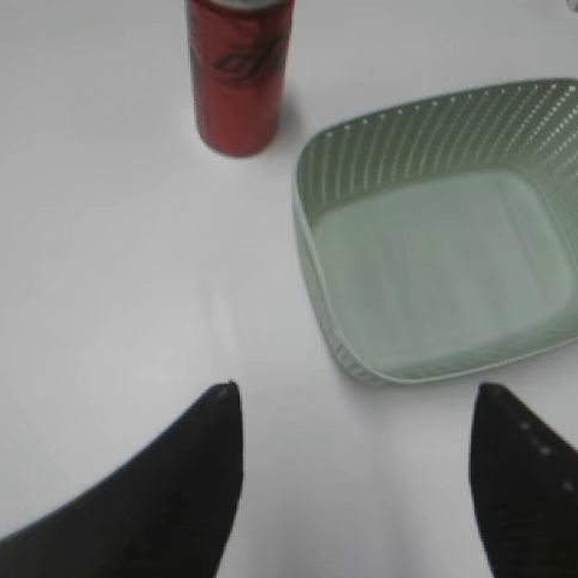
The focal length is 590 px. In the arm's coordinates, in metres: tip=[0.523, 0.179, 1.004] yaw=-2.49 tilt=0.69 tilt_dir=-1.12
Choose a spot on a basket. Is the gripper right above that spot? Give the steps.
Basket: pixel (479, 229)
Going straight down, the gripper lands at: (283, 449)
Gap right in the picture ≈ 0.126 m
Gap up in the picture ≈ 0.144 m
Picture right, in the arm's axes = (cos(yaw), sin(yaw)) = (cos(-2.49), sin(-2.49)) = (-0.795, -0.606)
Picture up, in the arm's axes = (-sin(yaw), cos(yaw)) = (0.606, -0.795)
Move = gap right * picture right + gap up * picture up = 0.126 * (-0.795, -0.606) + 0.144 * (0.606, -0.795) = (-0.013, -0.191) m
Goal = tip + move = (0.523, 0.179) + (-0.013, -0.191) = (0.510, -0.012) m
Length of the move = sqrt((-0.013)^2 + (-0.191)^2) = 0.191 m
Lined up (within 0.02 m)? 0.191 >= 0.02, so no
